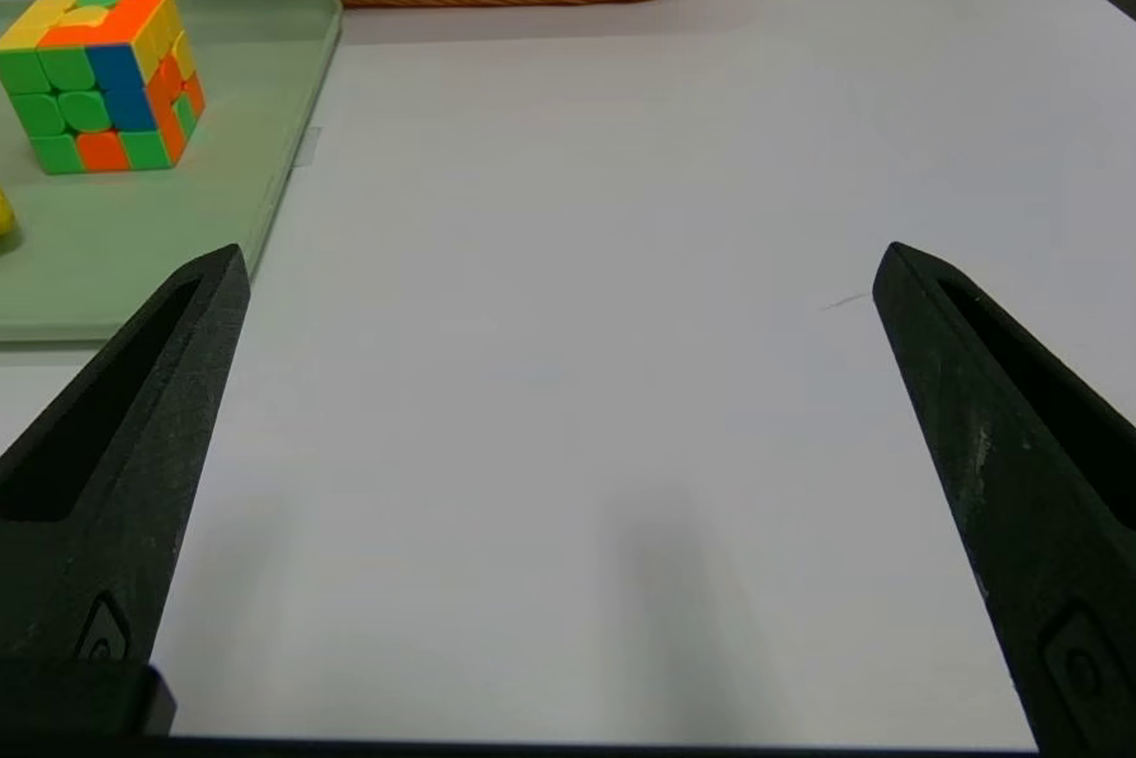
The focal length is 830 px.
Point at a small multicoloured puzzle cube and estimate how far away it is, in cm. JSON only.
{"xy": [89, 57], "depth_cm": 30.2}
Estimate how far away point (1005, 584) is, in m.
0.084
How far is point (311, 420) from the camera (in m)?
0.238
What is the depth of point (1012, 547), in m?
0.083
